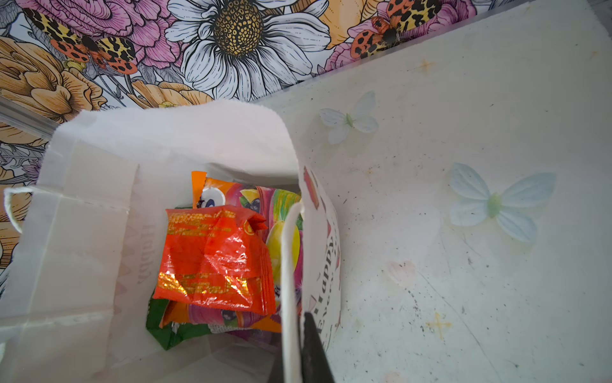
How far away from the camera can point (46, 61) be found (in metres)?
0.440

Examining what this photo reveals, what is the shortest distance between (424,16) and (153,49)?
504 millimetres

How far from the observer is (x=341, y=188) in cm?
35.5

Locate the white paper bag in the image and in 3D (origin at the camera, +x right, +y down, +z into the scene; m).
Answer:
(83,232), at (-0.162, 0.020, 0.161)

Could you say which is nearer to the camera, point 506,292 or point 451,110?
point 506,292

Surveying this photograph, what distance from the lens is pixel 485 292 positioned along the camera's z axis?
0.249 metres

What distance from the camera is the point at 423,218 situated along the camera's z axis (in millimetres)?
296

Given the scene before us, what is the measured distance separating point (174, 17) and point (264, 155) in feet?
1.247

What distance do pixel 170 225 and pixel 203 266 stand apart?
0.142 ft

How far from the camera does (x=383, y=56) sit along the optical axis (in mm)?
400

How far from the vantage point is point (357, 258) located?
31.4 centimetres

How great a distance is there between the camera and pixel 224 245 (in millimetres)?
160

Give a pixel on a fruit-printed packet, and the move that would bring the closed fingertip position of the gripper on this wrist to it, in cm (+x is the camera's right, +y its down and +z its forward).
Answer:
(278, 205), offset (-1.9, -4.8, 10.3)

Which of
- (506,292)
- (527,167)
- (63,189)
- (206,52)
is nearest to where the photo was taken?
(63,189)

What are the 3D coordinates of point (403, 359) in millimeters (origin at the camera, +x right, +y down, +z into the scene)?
(126, 177, 259)

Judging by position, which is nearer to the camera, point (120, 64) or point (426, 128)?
point (426, 128)

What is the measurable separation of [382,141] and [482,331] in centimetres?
26.3

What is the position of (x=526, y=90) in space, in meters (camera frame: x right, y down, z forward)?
(0.309, -0.144, 0.293)

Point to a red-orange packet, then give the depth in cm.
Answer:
(215, 262), 16.0 cm

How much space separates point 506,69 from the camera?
31.1cm
